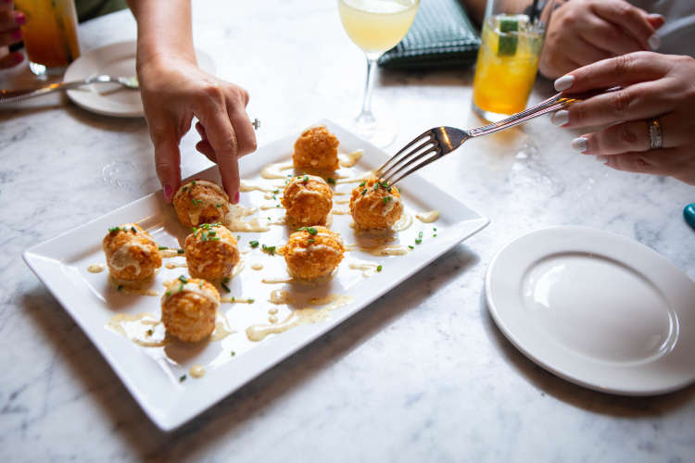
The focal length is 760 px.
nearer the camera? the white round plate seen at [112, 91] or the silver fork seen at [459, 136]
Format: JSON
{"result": "silver fork"}

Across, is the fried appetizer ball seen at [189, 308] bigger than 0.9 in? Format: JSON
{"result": true}

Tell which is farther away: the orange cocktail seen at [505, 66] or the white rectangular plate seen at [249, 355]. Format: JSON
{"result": "orange cocktail"}

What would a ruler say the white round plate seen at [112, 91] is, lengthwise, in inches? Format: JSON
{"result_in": 5.7}

